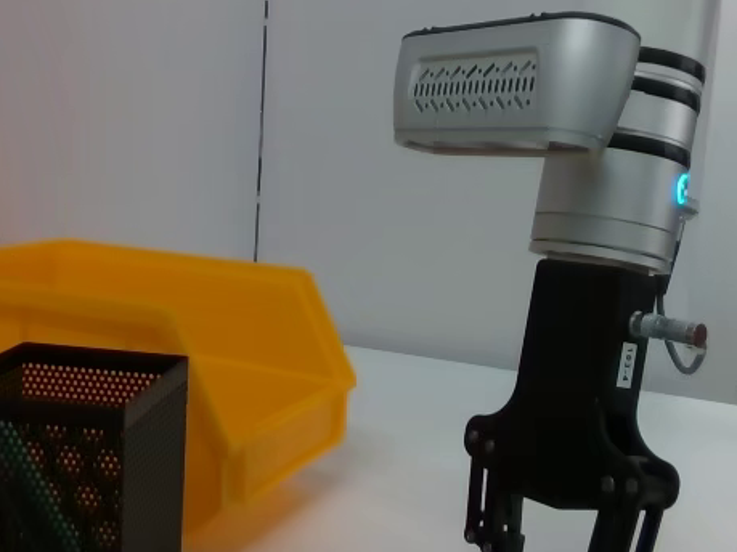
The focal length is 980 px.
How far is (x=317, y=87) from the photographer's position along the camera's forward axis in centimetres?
89.0

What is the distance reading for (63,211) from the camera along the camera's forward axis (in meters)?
0.675

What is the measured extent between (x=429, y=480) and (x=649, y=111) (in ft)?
0.967

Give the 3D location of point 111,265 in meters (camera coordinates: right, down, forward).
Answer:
(-0.159, -0.007, 0.607)

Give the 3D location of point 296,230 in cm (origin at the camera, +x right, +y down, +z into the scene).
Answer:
(-6.8, -4.3, 91.8)

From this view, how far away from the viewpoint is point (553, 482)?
0.368m

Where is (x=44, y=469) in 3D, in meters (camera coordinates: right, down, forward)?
(-0.112, 0.067, 0.341)

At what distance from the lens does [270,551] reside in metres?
0.481

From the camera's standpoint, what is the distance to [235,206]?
90.6 centimetres

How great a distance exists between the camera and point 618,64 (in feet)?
1.097

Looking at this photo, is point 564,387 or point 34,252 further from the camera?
point 34,252

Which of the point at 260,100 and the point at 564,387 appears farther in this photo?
the point at 260,100

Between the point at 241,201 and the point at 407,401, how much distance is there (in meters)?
0.280

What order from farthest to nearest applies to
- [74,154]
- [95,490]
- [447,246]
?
[447,246]
[74,154]
[95,490]

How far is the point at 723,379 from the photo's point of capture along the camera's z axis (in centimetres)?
246.2

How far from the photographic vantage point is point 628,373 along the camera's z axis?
36.5 centimetres

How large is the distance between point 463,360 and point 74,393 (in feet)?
1.711

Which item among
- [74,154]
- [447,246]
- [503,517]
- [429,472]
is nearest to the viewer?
[503,517]

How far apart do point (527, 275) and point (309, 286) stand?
340 millimetres

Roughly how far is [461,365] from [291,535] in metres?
0.380

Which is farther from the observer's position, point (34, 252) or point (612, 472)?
point (34, 252)

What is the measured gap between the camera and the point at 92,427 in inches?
13.22

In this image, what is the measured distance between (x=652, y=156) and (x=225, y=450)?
0.222m
